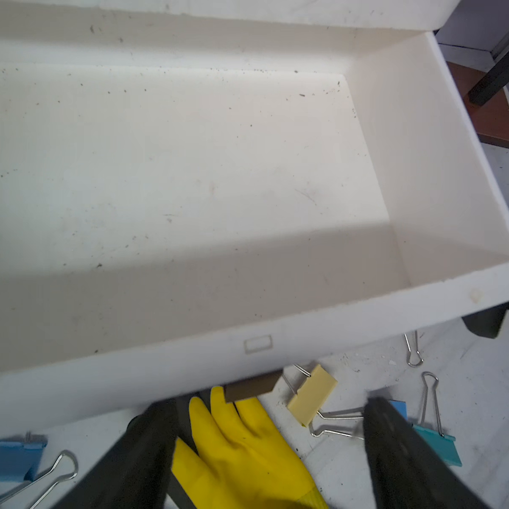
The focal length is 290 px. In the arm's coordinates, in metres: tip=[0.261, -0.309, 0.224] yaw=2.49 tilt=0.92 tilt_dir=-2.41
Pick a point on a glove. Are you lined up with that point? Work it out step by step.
Glove: pixel (245, 472)
Where the gripper would land, going straight down: (225, 398)
Gap right in the picture: about 0.021 m
Gap up in the picture: about -0.053 m
Picture right, in the arm's axes = (cos(yaw), sin(yaw)) = (cos(2.49), sin(2.49)) = (-0.795, 0.606)
Picture up, in the arm's axes = (-sin(yaw), cos(yaw)) = (-0.606, -0.795)
Move = gap right * picture right + gap up * picture up = 0.021 * (-0.795, 0.606) + (-0.053) * (-0.606, -0.795) = (0.015, 0.055) m
New position = tip + move = (0.261, -0.309) + (0.015, 0.055) = (0.276, -0.254) m
Length of the move = sqrt(0.015^2 + 0.055^2) = 0.057 m
Lined up (within 0.02 m)? 0.057 >= 0.02, so no
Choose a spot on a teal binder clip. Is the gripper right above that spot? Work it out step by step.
Teal binder clip: pixel (440, 440)
Where the gripper would land, going straight down: (225, 398)
Gap right in the picture: about 0.225 m
Gap up in the picture: about -0.039 m
Picture right, in the arm's axes = (cos(yaw), sin(yaw)) = (cos(2.49), sin(2.49)) = (-0.795, 0.606)
Picture up, in the arm's axes = (-sin(yaw), cos(yaw)) = (-0.606, -0.795)
Move = gap right * picture right + gap up * picture up = 0.225 * (-0.795, 0.606) + (-0.039) * (-0.606, -0.795) = (-0.155, 0.167) m
New position = tip + move = (0.261, -0.309) + (-0.155, 0.167) = (0.106, -0.142) m
Length of the move = sqrt((-0.155)^2 + 0.167^2) = 0.228 m
Lined up (within 0.02 m)? 0.228 >= 0.02, so no
